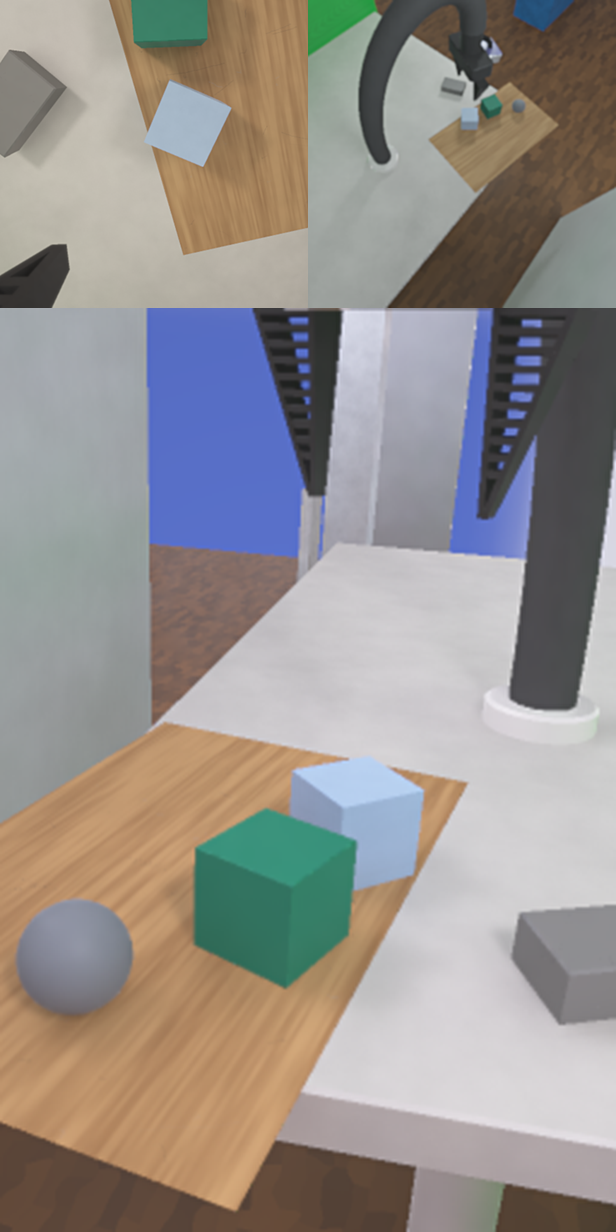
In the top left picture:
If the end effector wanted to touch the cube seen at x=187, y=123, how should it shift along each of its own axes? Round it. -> left: 0.00 m; up: 0.02 m; forward: 0.14 m
